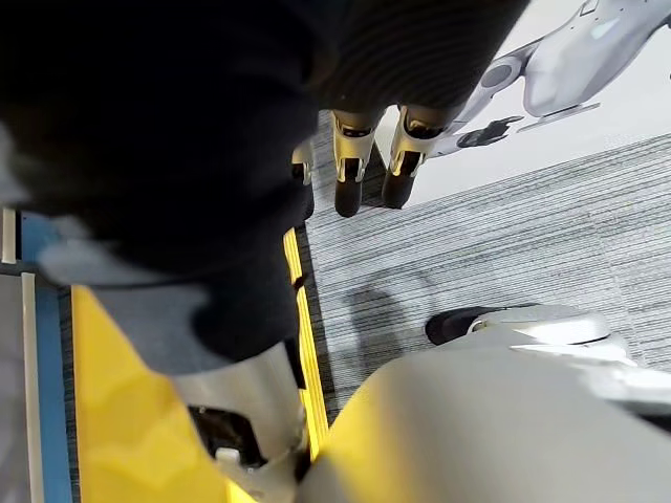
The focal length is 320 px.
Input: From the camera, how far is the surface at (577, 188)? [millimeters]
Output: About 483mm
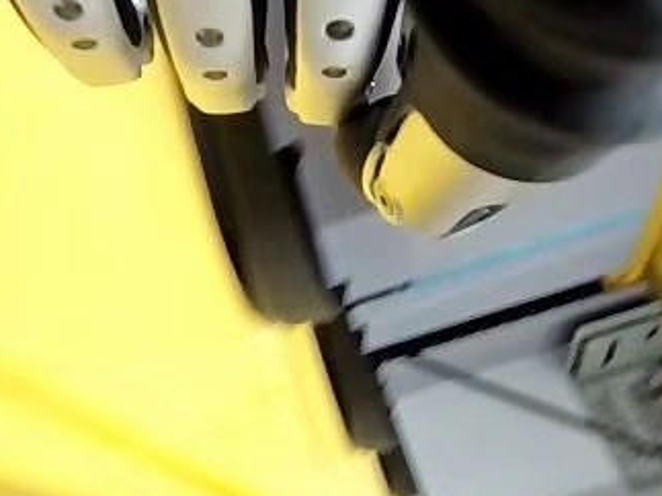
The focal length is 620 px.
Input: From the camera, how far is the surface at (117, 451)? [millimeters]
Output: About 129mm
